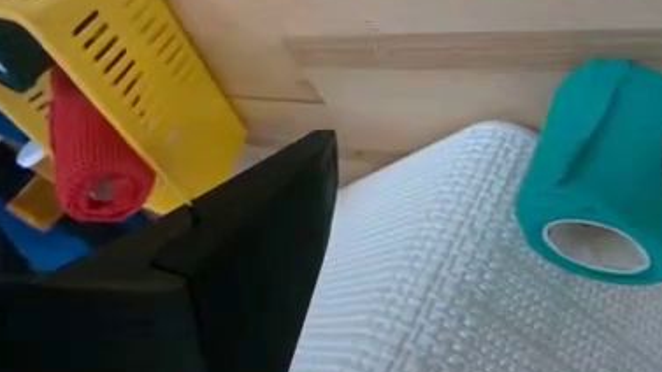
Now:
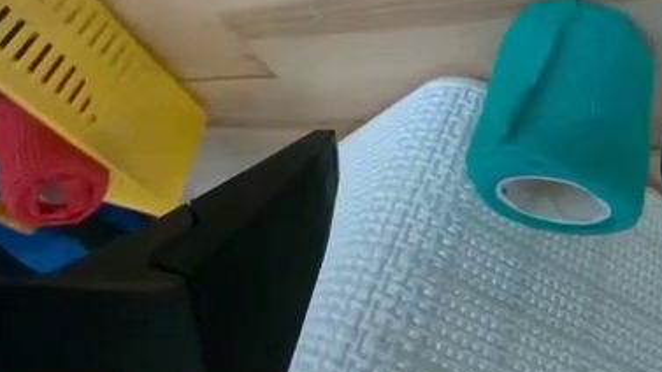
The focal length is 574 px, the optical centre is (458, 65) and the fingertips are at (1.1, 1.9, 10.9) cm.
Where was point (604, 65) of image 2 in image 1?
[654, 125]
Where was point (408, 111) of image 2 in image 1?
[454, 149]
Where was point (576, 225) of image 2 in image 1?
[614, 273]
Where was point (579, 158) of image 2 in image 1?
[628, 208]
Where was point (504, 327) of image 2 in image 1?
[535, 366]
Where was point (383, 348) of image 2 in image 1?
[424, 370]
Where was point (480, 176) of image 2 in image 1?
[528, 216]
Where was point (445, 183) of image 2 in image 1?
[489, 220]
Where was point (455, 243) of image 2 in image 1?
[495, 278]
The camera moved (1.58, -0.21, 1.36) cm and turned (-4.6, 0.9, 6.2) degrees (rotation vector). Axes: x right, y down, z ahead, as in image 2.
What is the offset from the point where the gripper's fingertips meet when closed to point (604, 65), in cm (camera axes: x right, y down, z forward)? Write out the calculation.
Same point in image 1: (654, 125)
Lens distortion: small
With the camera's turn undone = (654, 125) rotated by (4.6, -0.9, -6.2) degrees = (646, 58)
Parallax in x = 646 - 604 = 42 px
Pixels from centre = 646 - 458 = 188 px
Depth = (focal length · move right - pixels from centre · move ahead) / parallax = (574 · 1.58 - 188 · 1.36) / 42 = (906.92 - 255.68) / 42 = 651.24 / 42 = 15.5 cm
Right of the camera = (x - centre x) · depth / focal length = (604 - 458) · 15.5 / 574 = 3.9 cm
Down from the camera = (y - centre y) · depth / focal length = (65 - 65) · 15.5 / 574 = 0.0 cm
Offset = (right, down, depth) - fingertips = (3.9, 0.0, 15.5) - (1.1, 1.9, 10.9) = (2.8, -1.9, 4.6) cm
Between the fingers? no
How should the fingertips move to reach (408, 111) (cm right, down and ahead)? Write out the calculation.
Same point in image 1: (454, 149)
Lens distortion: small
With the camera's turn undone = (454, 149) rotated by (4.6, -0.9, -6.2) degrees = (452, 103)
Parallax in x = 452 - 408 = 44 px
Pixels from centre = 452 - 458 = -6 px
Depth = (focal length · move right - pixels from centre · move ahead) / parallax = (574 · 1.58 - (-6) · 1.36) / 44 = (906.92 - (-8.16)) / 44 = 915.08 / 44 = 20.8 cm
Right of the camera = (x - centre x) · depth / focal length = (408 - 458) · 20.8 / 574 = -1.8 cm
Down from the camera = (y - centre y) · depth / focal length = (111 - 65) · 20.8 / 574 = 1.7 cm
Offset = (right, down, depth) - fingertips = (-1.8, 1.7, 20.8) - (1.1, 1.9, 10.9) = (-2.9, -0.2, 9.9) cm
Between the fingers? no
